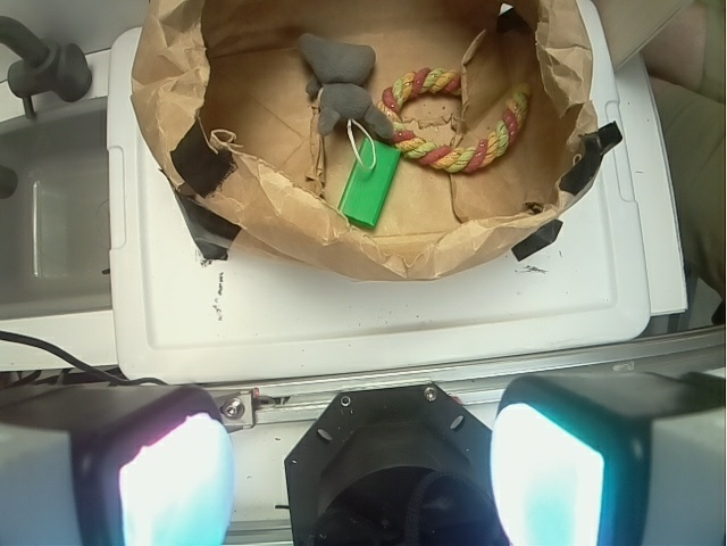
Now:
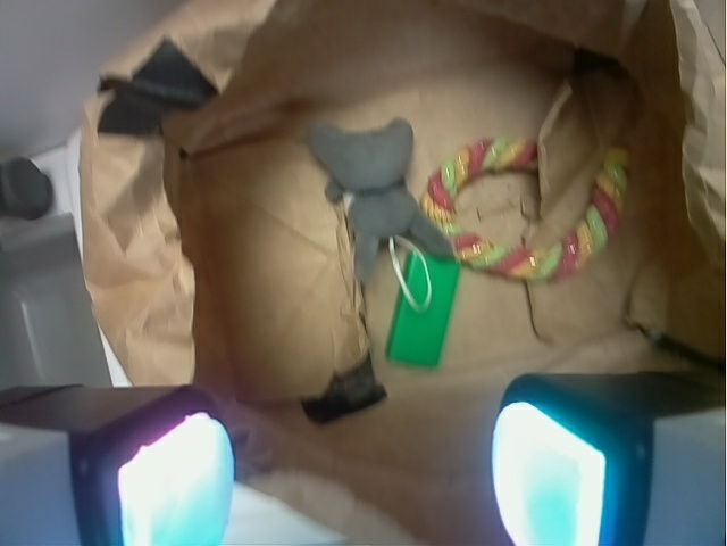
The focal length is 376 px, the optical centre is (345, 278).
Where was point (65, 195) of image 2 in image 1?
[102, 83]
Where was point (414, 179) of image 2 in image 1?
[373, 91]
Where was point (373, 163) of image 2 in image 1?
[342, 62]
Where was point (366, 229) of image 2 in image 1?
[330, 104]
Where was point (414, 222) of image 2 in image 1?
[367, 110]
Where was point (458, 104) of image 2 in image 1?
[412, 46]
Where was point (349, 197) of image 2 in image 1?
[322, 88]
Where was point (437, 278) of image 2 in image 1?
[381, 156]
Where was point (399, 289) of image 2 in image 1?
[353, 164]
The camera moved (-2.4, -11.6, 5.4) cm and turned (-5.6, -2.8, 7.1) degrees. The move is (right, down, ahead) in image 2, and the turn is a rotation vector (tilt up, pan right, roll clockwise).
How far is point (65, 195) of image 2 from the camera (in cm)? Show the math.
Match in image 1: (102, 83)
Lens distortion: too large to triangulate
Depth by eye: about 25.1 cm
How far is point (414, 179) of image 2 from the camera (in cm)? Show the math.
Match in image 1: (373, 91)
Lens distortion: small
With the camera's turn undone = (373, 91) rotated by (5.6, 2.8, -7.1) degrees = (366, 39)
Disparity in y = 39 - 179 = -140 px
Pixels from centre = 39 - 278 = -239 px
Depth = (focal length * move down - pixels from centre * move ahead) / disparity = (376 * (-11.6) - (-239) * 5.4) / (-140) = (-4361.6 - (-1290.6)) / (-140) = -3071 / (-140) = 21.9 cm
